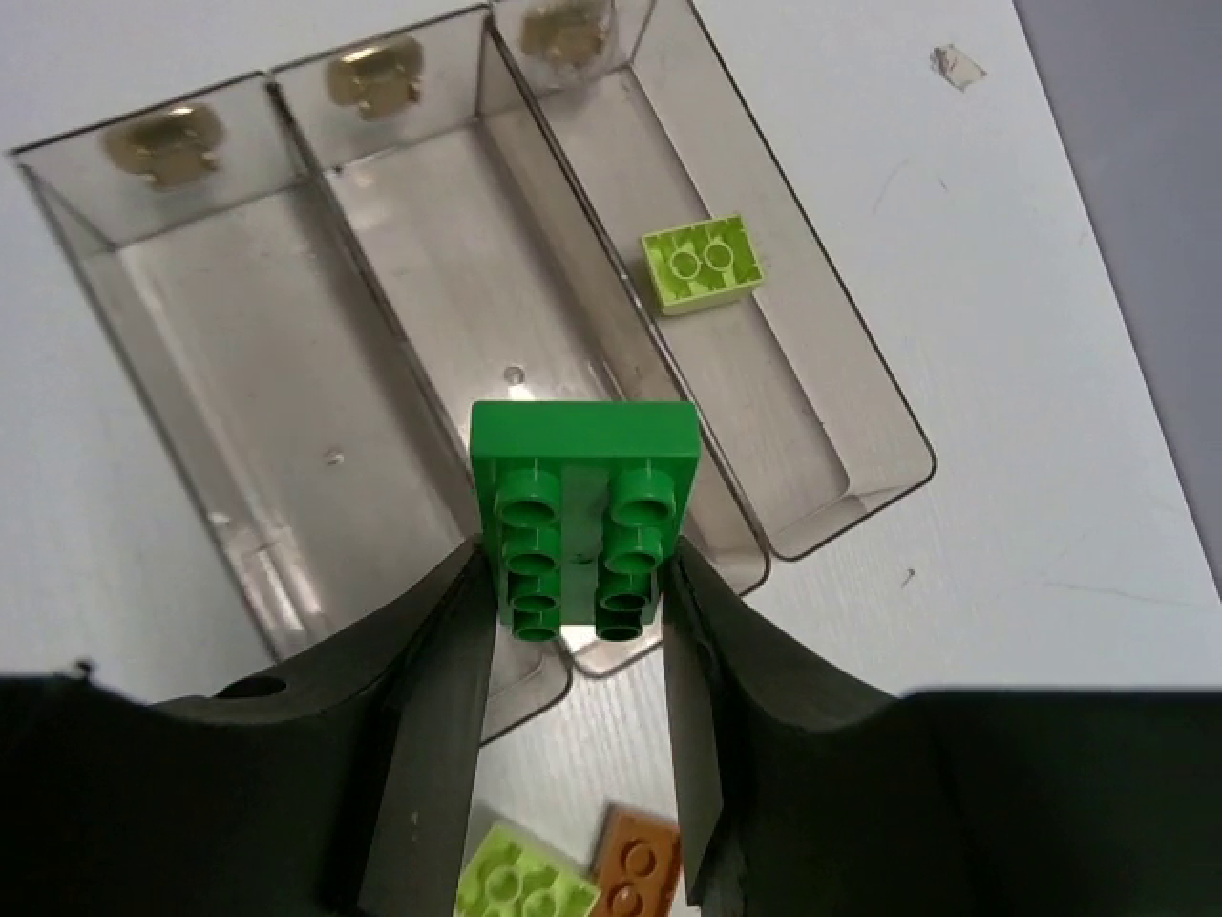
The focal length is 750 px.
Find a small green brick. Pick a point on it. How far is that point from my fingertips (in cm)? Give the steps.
Where the fingertips would meet: pixel (579, 553), depth ~ 14.9 cm
Small green brick: pixel (701, 262), depth ~ 31.8 cm
Forward = object depth - fingertip depth = 31.8 - 14.9 = 16.9 cm
Right of the fingertips ~ 4.5 cm
Down from the fingertips ~ -10.4 cm
Straight-line distance = sqrt(forward**2 + right**2 + down**2) = sqrt(16.9**2 + 4.5**2 + (-10.4)**2) = 20.3 cm
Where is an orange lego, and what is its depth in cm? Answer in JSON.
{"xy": [638, 854], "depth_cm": 28.9}
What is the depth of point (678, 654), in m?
0.109
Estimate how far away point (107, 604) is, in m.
0.268
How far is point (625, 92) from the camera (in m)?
0.342
